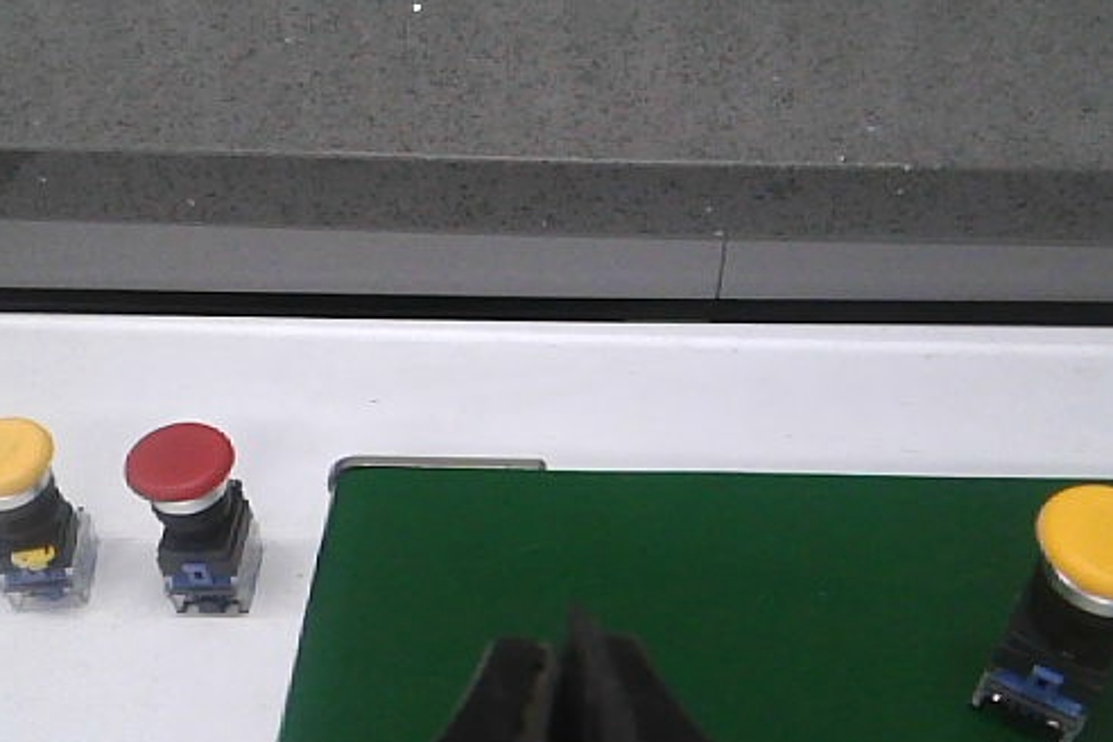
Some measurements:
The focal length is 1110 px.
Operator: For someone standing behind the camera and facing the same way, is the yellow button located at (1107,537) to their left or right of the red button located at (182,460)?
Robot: right
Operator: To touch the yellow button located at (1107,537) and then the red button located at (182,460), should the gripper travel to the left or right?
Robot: left
